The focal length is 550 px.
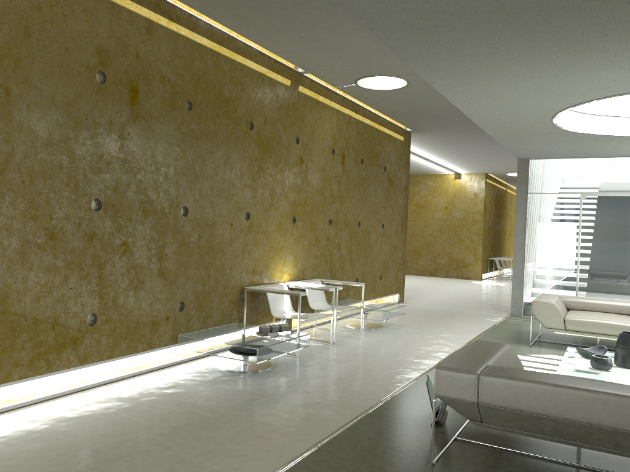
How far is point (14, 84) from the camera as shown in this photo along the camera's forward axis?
144 inches

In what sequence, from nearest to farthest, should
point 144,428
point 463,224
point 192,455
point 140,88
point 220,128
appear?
point 192,455 < point 144,428 < point 140,88 < point 220,128 < point 463,224

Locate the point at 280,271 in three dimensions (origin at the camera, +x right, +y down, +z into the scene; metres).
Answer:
(-0.42, 0.44, 6.68)

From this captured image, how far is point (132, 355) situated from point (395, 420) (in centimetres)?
230

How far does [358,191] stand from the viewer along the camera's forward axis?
8.58 m

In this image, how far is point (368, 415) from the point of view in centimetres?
394

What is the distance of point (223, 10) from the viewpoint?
500cm

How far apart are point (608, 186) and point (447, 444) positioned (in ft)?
22.7

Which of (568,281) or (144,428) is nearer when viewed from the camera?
(144,428)

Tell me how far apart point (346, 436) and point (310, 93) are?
480 cm

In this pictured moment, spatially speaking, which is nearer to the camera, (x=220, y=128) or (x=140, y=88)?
(x=140, y=88)

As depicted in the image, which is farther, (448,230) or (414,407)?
(448,230)

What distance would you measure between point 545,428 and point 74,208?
3.49 metres

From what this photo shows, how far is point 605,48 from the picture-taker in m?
3.87

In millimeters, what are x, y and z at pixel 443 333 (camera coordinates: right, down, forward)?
(1748, 1322, 7397)

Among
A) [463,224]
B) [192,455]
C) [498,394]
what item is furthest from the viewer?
[463,224]

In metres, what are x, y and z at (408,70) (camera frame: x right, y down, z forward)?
(1.12, -2.00, 6.58)

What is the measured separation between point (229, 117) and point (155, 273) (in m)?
1.85

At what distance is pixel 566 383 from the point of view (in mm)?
2821

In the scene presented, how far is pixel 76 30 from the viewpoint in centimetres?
405

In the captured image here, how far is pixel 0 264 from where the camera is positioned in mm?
3624

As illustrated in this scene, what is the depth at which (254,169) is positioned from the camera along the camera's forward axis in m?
6.10

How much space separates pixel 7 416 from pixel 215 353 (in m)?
1.73
